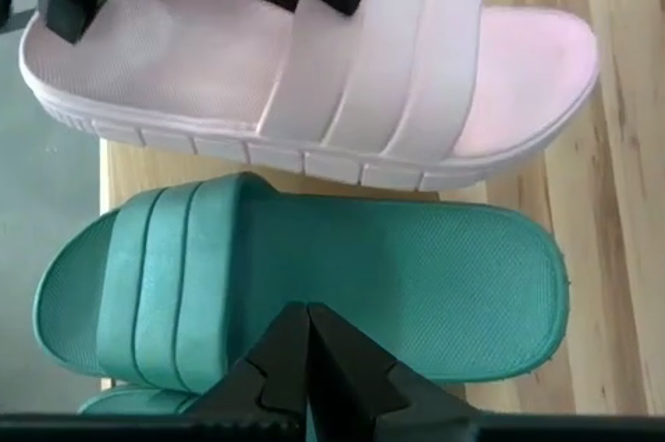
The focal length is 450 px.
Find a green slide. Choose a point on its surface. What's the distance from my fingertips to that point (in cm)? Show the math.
Where the fingertips would meet: at (313, 326), depth: about 11.0 cm
Green slide: at (167, 285), depth: about 19.5 cm
Ahead = object depth - fingertip depth = 19.5 - 11.0 = 8.5 cm
Right of the fingertips: about -5.5 cm
Down from the fingertips: about -0.2 cm
Total distance = sqrt(ahead^2 + right^2 + down^2) = sqrt(8.5^2 + (-5.5)^2 + (-0.2)^2) = 10.1 cm
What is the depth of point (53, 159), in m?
1.564
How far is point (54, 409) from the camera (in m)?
1.444
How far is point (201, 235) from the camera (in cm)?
19.2
